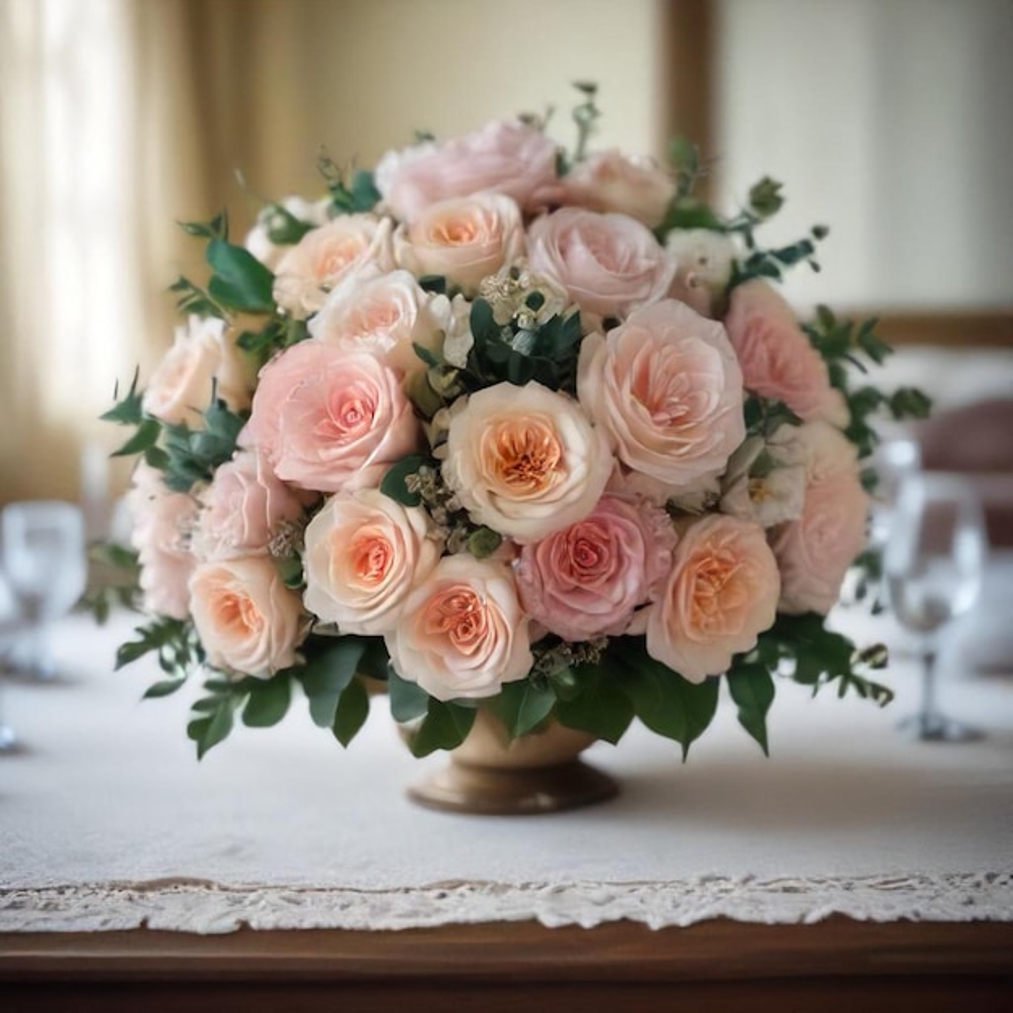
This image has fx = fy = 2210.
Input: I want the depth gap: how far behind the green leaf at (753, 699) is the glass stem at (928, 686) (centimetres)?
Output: 23.4
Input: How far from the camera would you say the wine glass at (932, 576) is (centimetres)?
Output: 136.6
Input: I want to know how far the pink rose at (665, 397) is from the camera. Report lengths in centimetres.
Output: 108.0
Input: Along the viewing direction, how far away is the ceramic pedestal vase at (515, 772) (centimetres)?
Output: 120.0
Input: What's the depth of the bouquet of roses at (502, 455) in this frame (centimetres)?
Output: 106.1
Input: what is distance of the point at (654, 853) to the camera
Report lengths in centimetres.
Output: 111.5
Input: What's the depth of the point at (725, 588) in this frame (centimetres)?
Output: 111.5
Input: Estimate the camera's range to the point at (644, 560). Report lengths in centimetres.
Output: 108.4
